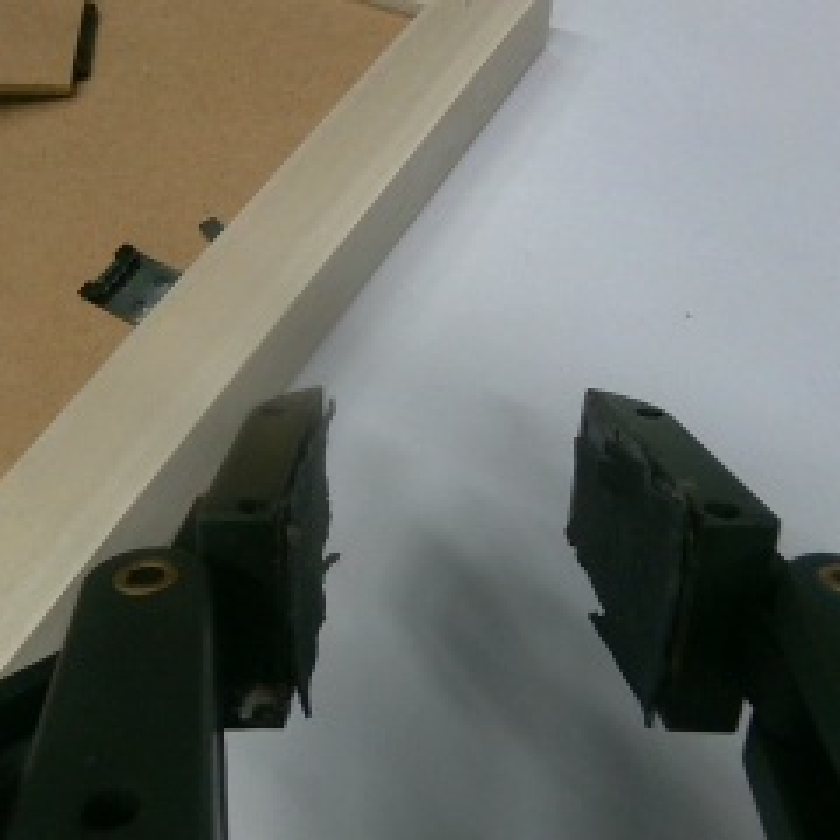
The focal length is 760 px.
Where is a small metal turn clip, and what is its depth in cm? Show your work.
Position in the image: (127, 281)
Opposite edges: (105, 309), (155, 259)
Apparent span = sqrt((155 - 105)^2 + (309 - 259)^2) = 71 px
Real span: about 1.4 cm
Depth = focal length * real span / apparent span = 760 * 1.4 / 71 = 15.0 cm
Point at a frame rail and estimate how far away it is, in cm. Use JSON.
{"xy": [337, 229], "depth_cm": 14.6}
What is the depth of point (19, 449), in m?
0.120
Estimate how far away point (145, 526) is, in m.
0.103
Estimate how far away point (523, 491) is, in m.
0.138
